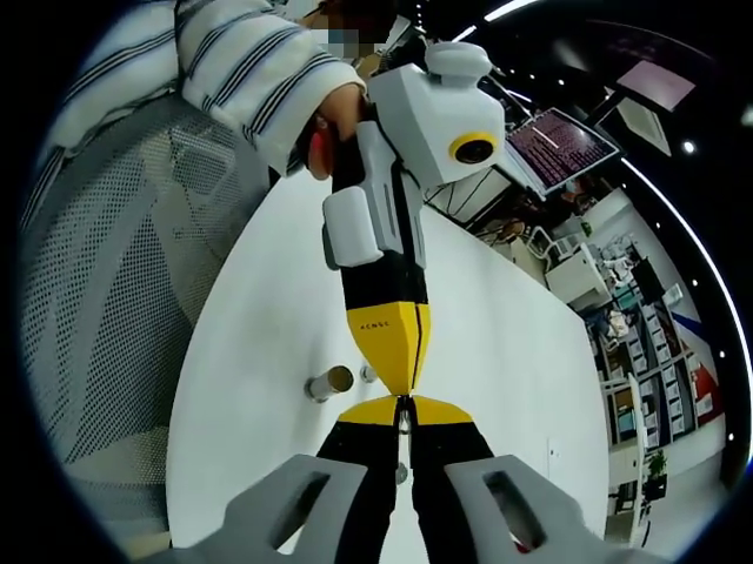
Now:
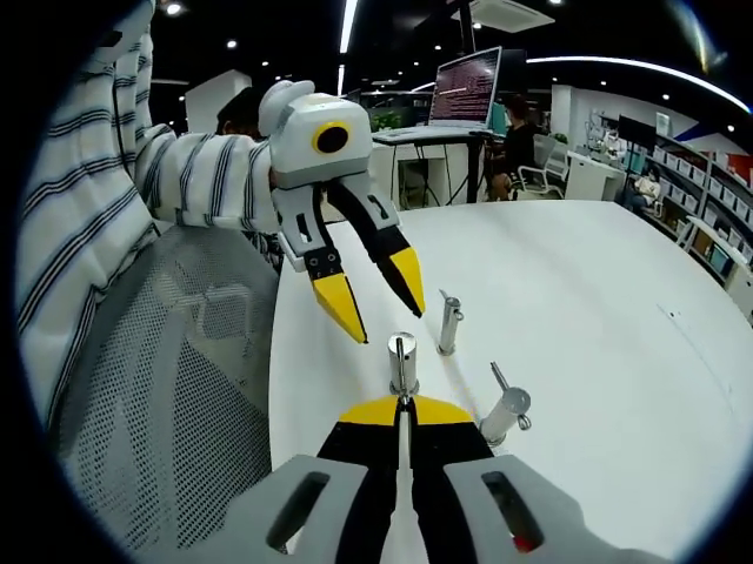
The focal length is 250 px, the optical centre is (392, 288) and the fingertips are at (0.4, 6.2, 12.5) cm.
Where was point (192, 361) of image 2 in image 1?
[142, 248]
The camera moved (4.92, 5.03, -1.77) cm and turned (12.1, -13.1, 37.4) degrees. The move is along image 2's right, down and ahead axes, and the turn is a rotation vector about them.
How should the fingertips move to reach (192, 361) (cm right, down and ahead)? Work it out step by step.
Same point in image 1: (142, 248)
Lens distortion: too large to triangulate
Depth ~ 17.5 cm
Right of the camera ~ -19.3 cm
Down from the camera ~ 7.1 cm
From the fingertips = (right, down, depth) - fingertips = (-19.3, 7.1, 17.5) - (0.4, 6.2, 12.5) = (-19.7, 0.9, 5.0) cm
Between the fingers? no
